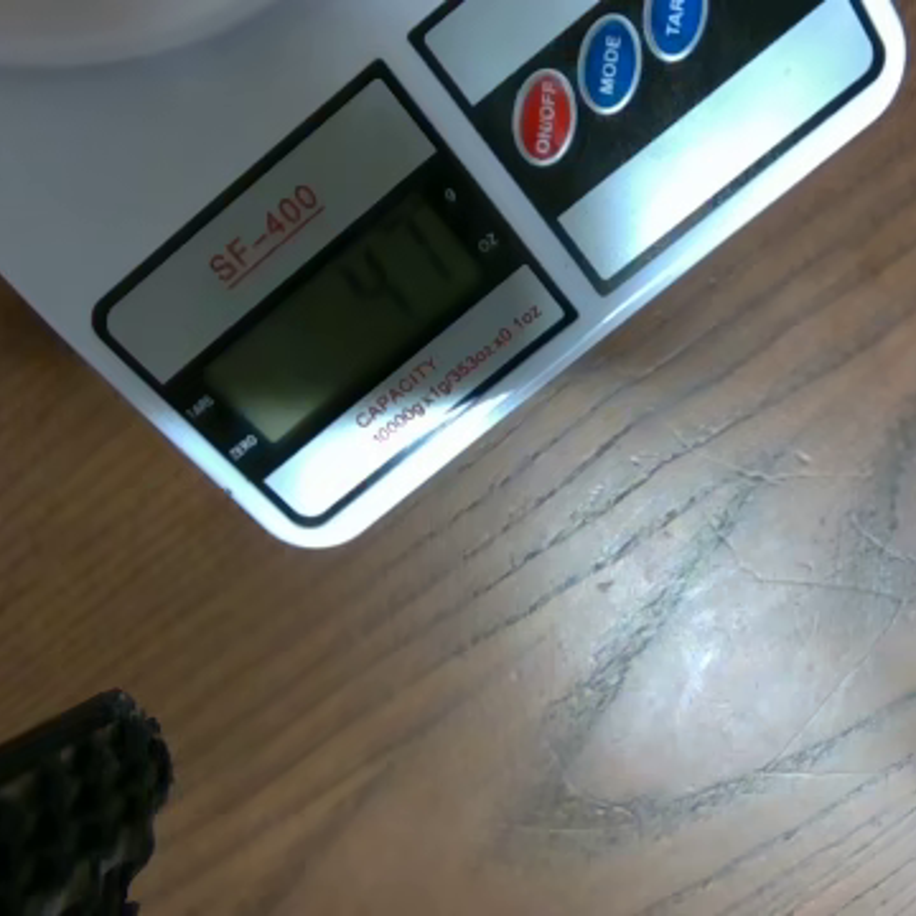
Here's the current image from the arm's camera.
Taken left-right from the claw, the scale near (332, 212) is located 4 cm to the left.
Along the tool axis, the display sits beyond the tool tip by 8 cm.
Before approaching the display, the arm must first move 3 cm to the left and 3 cm up.
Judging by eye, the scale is 14 cm from the camera.
